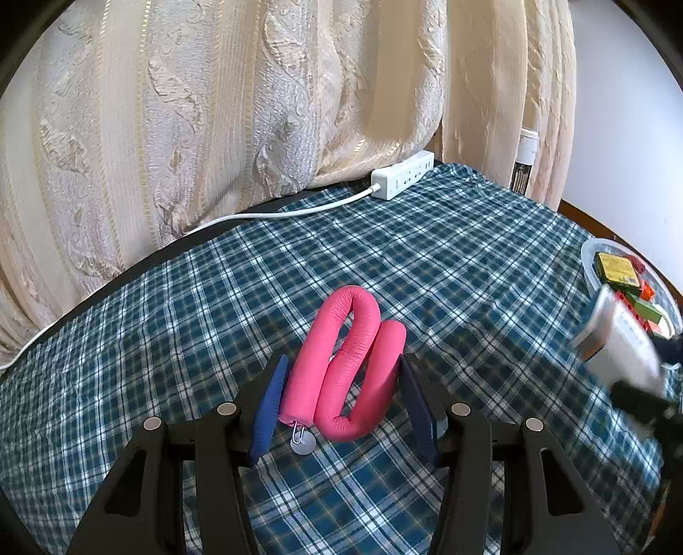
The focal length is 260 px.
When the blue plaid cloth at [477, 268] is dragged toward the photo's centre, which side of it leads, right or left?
left
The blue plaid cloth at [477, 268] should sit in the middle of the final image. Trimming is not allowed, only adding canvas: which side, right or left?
right
